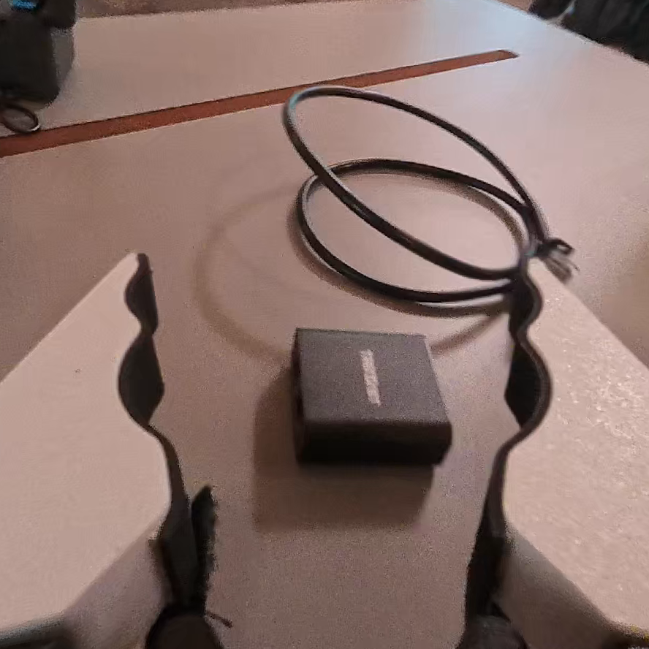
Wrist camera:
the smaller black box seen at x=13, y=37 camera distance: 32.3cm
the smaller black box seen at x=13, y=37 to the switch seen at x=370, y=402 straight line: 28.9cm
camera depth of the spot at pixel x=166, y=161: 33.1cm
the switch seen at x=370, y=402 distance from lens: 20.0cm
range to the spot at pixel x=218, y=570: 17.3cm
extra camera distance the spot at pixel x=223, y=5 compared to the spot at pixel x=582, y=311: 248.3cm
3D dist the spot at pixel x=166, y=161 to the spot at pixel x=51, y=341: 25.2cm
